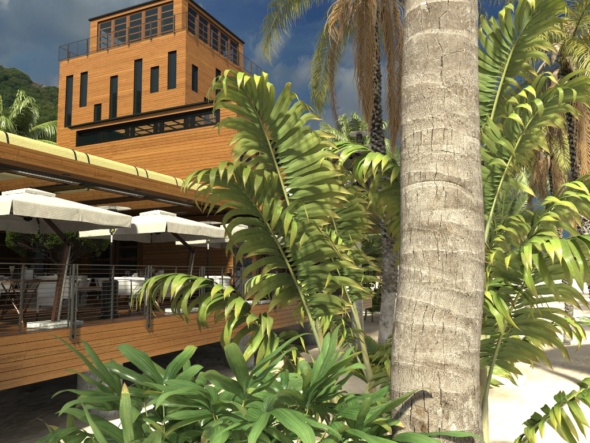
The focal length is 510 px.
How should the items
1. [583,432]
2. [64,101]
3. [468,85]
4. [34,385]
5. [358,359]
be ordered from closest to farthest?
1. [468,85]
2. [583,432]
3. [358,359]
4. [34,385]
5. [64,101]

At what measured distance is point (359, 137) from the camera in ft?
55.6

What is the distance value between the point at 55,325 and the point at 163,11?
28982mm

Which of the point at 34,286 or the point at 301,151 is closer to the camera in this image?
the point at 301,151

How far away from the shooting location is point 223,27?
3627 cm

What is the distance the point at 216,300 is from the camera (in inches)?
139

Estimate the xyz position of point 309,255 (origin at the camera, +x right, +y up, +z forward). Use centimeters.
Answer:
(11, -32, 372)

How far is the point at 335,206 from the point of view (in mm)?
3971

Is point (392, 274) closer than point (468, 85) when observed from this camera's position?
No

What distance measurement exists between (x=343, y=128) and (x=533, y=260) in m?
39.4

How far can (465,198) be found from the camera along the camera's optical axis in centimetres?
236

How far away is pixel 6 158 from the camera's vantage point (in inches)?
374

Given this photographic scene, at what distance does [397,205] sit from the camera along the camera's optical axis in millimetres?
4462

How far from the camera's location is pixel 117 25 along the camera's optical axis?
34008mm

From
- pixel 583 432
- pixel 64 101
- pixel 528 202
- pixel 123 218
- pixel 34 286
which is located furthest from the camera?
pixel 64 101

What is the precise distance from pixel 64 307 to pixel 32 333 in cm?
615

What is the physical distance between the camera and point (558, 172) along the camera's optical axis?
1935cm

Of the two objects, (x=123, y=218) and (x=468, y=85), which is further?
(x=123, y=218)

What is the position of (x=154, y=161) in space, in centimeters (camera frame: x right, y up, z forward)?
(-536, 190, 1944)

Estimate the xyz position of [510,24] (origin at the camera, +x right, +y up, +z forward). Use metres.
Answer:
(1.76, 1.53, 4.19)

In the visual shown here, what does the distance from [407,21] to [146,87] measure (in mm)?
30210

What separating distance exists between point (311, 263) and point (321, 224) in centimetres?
37

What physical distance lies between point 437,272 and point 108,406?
158 cm
